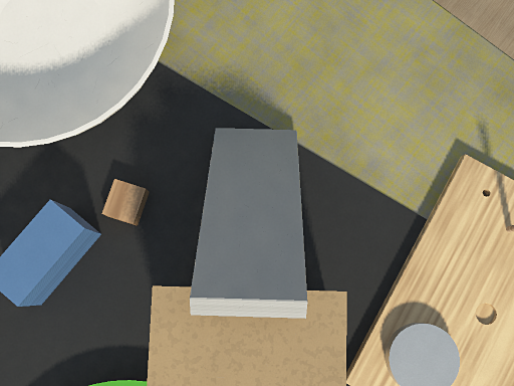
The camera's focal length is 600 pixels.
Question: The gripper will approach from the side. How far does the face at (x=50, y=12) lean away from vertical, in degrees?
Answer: 90

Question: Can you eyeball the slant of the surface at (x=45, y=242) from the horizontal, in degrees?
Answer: 0

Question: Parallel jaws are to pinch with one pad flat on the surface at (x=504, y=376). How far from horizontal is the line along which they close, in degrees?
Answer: 90

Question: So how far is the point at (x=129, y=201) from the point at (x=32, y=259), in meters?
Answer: 0.07

